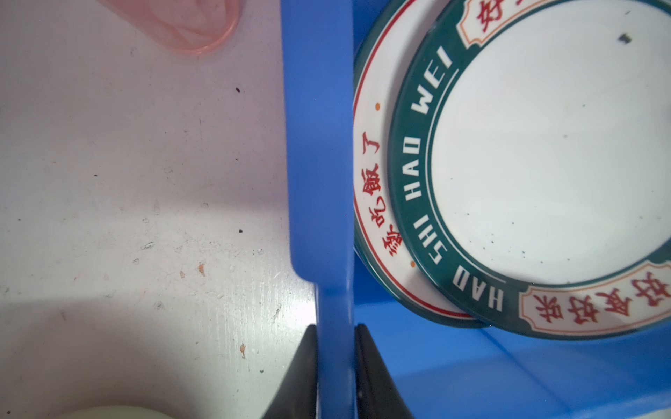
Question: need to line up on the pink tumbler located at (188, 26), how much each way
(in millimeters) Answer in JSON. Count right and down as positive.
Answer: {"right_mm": -85, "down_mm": -114}

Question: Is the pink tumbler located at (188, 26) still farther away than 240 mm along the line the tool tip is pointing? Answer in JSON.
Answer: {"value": false}

